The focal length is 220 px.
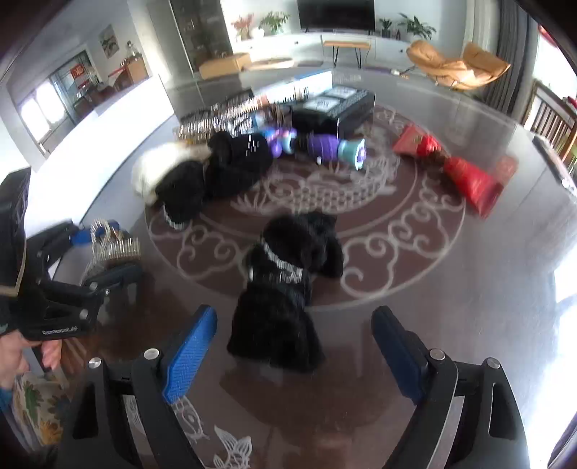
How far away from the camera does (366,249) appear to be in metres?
0.130

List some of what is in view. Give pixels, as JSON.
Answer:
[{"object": "band", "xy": [115, 248]}, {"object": "black knit garment", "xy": [288, 284]}]

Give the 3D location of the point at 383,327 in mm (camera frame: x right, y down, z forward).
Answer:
(42, 37, 91)

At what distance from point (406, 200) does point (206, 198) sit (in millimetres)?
157

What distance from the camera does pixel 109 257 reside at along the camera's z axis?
0.467 ft

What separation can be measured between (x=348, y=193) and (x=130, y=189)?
239 mm

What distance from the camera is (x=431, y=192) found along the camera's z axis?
0.147 metres

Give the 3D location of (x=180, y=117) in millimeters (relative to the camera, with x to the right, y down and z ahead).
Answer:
(-188, -220, 293)

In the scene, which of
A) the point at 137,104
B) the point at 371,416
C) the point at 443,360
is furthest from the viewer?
the point at 137,104

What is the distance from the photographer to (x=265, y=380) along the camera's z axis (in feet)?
0.326

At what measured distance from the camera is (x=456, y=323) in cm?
9.8

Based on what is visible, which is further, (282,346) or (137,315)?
(137,315)

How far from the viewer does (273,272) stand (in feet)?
0.362

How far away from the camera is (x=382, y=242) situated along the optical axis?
13.1 centimetres

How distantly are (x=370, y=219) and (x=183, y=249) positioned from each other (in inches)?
5.21

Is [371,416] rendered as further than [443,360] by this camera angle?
Yes

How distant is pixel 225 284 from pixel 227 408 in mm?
74

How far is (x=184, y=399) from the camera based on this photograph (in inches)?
3.74
